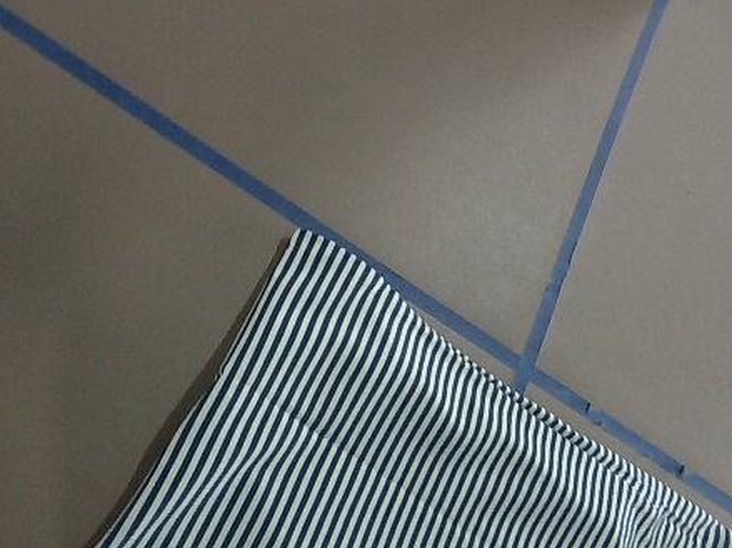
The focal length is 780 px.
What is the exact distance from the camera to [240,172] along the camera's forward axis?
40.5cm

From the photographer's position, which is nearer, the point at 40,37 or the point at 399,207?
the point at 40,37

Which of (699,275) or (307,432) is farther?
(699,275)

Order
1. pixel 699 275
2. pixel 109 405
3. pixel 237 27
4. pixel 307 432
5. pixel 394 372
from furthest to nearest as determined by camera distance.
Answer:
pixel 699 275 > pixel 237 27 > pixel 394 372 > pixel 307 432 > pixel 109 405

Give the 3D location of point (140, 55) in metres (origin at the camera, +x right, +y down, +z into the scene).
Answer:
(-0.113, -0.110, 0.402)

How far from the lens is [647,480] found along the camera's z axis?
44.4 cm

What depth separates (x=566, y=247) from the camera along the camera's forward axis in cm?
47.8

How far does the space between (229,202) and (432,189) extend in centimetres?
11.9

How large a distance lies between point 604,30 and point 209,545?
43.0cm

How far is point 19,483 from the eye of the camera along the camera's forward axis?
0.322 meters

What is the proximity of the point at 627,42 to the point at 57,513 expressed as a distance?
474 millimetres

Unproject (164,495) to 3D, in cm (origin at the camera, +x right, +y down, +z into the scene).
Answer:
(-8.9, 9.8, 33.9)

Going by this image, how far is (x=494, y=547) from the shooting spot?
15.28 inches

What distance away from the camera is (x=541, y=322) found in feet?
1.487

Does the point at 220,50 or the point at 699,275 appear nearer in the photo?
the point at 220,50

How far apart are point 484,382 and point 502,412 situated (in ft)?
0.062

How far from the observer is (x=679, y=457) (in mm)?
469

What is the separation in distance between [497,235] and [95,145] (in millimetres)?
225

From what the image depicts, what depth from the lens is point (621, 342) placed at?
0.475 meters

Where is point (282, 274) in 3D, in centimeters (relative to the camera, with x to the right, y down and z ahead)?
(-4.2, 0.0, 39.4)

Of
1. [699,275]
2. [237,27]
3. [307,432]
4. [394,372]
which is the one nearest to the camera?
[307,432]

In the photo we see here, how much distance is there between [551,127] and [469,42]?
7.4 centimetres

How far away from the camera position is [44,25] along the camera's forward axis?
385 millimetres
